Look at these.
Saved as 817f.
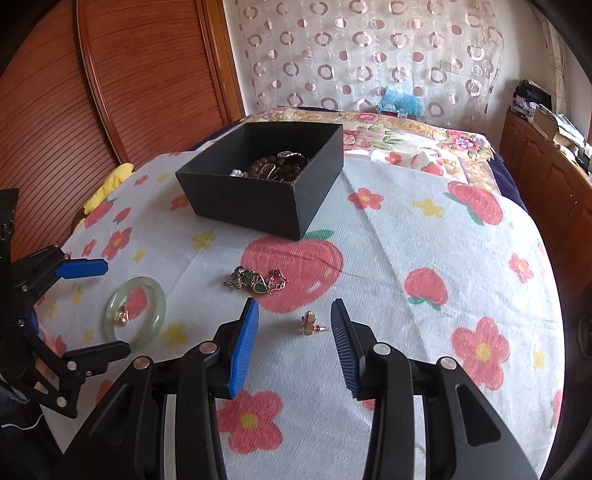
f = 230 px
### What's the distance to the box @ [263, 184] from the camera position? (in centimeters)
About 15.4 cm.

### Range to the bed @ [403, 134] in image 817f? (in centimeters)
About 93.3 cm.

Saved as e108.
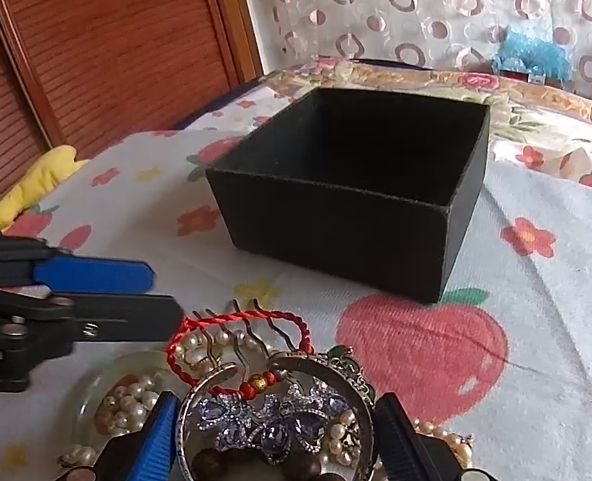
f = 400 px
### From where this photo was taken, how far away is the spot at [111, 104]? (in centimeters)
About 93.3 cm.

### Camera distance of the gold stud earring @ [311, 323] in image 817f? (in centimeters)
About 13.1 cm.

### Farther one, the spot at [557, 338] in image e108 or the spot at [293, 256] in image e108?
The spot at [293, 256] in image e108.

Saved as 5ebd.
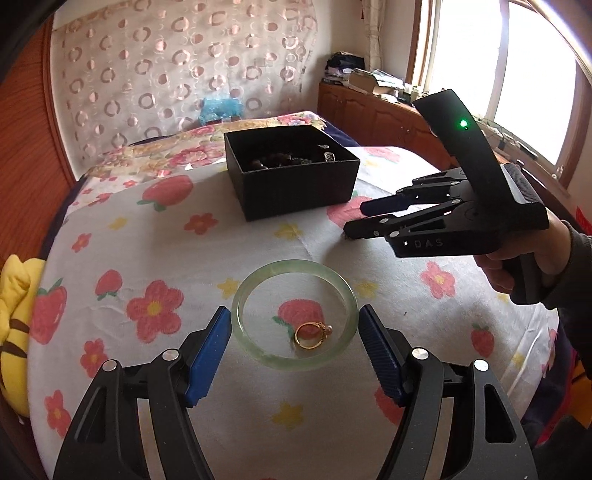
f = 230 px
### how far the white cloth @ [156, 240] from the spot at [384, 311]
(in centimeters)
About 22.7 cm.

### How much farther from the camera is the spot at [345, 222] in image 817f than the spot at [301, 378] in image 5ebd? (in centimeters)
6.3 cm.

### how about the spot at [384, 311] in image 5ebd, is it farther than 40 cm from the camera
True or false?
False.

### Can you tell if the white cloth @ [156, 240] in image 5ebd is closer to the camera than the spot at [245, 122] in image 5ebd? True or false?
True.

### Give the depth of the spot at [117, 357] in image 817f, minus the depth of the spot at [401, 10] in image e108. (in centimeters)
-160.7 cm.

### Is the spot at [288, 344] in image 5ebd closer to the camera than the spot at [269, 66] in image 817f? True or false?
True.

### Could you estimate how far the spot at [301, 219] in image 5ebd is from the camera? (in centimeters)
About 23.7 cm.

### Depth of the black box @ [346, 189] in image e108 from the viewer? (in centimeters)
About 16.7 cm.

